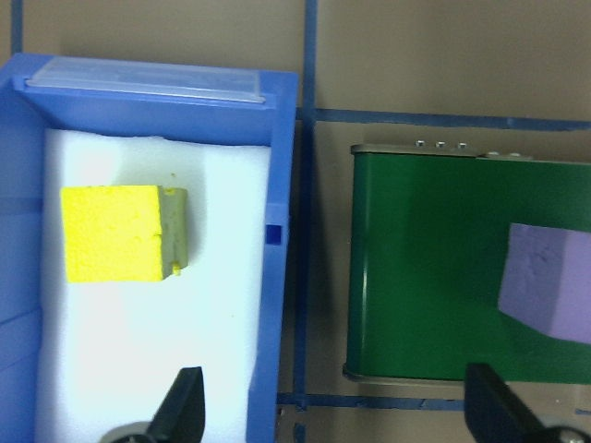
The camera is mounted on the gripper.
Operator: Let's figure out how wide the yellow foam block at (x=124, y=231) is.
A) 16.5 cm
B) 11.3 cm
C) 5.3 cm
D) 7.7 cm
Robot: D)
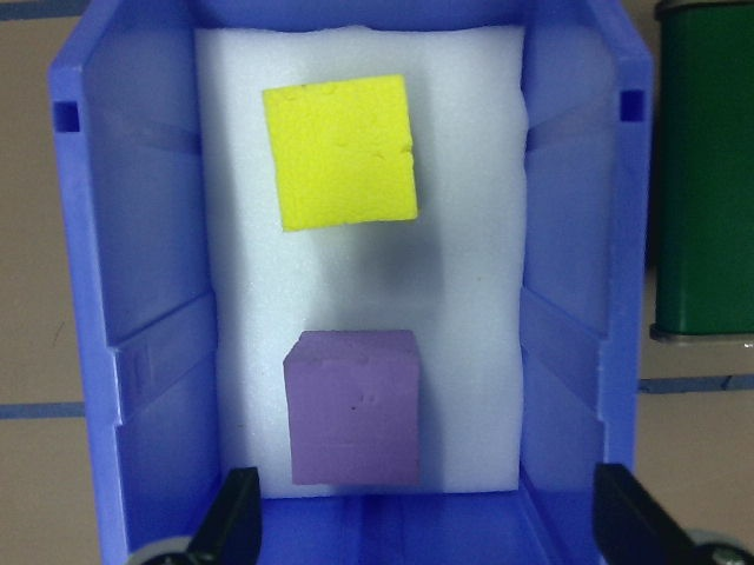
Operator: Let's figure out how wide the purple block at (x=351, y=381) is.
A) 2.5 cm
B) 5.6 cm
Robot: B)
